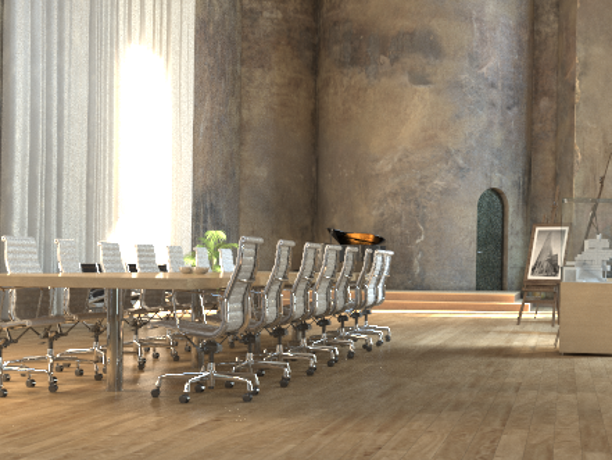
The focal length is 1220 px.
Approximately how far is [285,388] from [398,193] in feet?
60.7

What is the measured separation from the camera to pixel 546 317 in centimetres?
2097

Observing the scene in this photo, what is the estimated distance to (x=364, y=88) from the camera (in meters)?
27.1

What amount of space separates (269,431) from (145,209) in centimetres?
1514

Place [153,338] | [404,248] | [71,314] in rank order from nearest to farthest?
[71,314] < [153,338] < [404,248]

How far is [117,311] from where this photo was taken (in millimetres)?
8122

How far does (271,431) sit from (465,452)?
3.68 feet

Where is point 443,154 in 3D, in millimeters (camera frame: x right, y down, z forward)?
(3000, -1625, 26548)

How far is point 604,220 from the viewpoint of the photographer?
4826 cm

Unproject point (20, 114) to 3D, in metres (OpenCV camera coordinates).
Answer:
(-3.73, -1.49, 16.39)

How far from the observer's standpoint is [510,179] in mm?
27157

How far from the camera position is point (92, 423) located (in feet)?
21.2

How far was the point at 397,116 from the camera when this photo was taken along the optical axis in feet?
87.7

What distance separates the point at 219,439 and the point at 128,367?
164 inches

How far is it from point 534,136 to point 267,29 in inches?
259

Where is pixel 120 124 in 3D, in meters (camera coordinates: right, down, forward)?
(-2.94, -1.66, 19.79)

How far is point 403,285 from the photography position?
26.6 meters

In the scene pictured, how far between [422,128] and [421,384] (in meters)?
18.2

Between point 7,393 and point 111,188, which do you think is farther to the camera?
point 111,188

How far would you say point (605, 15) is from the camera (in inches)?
768

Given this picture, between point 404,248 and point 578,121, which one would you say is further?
point 404,248

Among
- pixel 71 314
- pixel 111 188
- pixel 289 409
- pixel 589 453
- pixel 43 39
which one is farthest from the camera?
pixel 111 188

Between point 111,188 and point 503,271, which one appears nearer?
point 111,188
